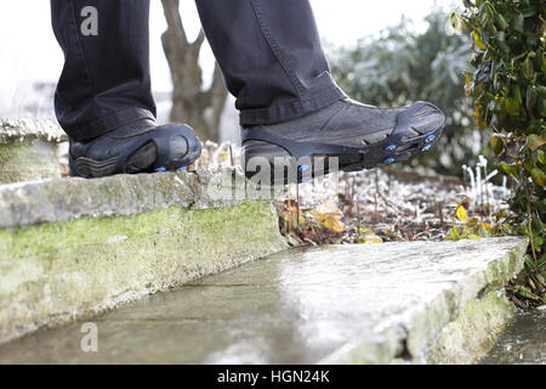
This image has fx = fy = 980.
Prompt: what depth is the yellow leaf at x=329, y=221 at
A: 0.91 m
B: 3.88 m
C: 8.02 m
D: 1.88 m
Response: D

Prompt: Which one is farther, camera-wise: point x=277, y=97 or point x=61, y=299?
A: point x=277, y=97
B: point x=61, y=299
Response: A

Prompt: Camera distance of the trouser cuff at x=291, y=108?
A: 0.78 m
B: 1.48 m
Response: B

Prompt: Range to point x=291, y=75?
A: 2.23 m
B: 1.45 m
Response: B

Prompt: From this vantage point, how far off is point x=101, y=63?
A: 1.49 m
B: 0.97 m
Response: A

